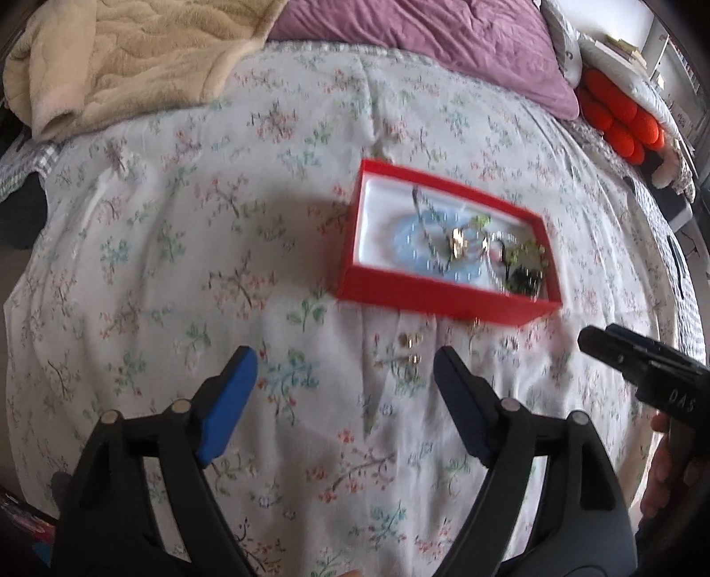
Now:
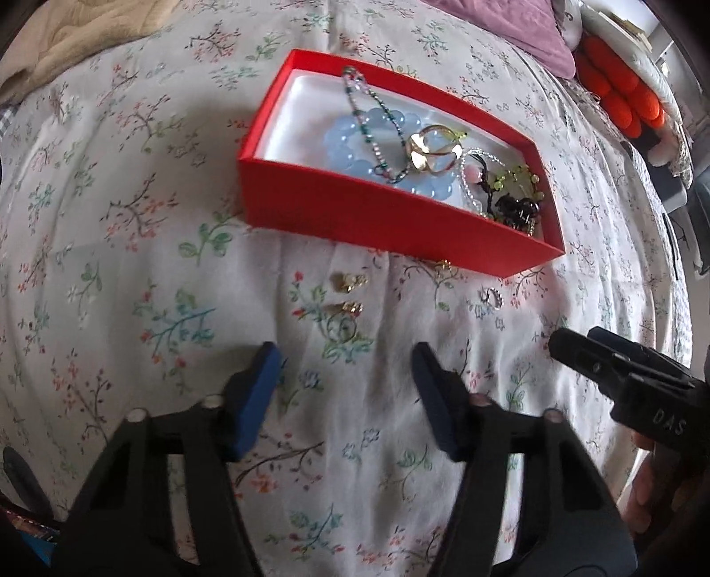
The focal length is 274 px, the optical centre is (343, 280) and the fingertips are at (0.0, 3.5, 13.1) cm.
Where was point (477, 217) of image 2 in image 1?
[499, 294]
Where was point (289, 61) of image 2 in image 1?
[361, 170]
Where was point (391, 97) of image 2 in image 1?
[435, 197]
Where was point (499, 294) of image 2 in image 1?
[516, 340]
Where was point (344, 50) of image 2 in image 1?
[387, 138]
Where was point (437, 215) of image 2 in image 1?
[472, 296]
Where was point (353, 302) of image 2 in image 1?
[414, 354]
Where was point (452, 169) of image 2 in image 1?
[481, 257]
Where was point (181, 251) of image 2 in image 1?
[289, 320]
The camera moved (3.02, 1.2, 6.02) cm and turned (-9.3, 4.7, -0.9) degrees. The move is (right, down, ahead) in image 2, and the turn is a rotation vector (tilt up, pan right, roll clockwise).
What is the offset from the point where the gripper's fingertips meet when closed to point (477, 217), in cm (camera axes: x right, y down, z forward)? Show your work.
In image 1: (499, 294)
Lens distortion: too large to triangulate
Estimated depth ≈ 11.1 cm
Right of the camera ≈ 6.1 cm
Down from the camera ≈ -2.8 cm
Offset = (right, down, depth) − fingertips = (6.1, -2.8, 11.1) − (0.0, 3.5, 13.1) = (6.1, -6.3, -2.0) cm
Between the fingers? no
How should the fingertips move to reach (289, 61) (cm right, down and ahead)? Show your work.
In image 1: (361, 170)
Lens distortion: too large to triangulate
Estimated depth ≈ 11.3 cm
Right of the camera ≈ -3.0 cm
Down from the camera ≈ -12.0 cm
Offset = (right, down, depth) − fingertips = (-3.0, -12.0, 11.3) − (0.0, 3.5, 13.1) = (-3.0, -15.5, -1.8) cm
Between the fingers? no
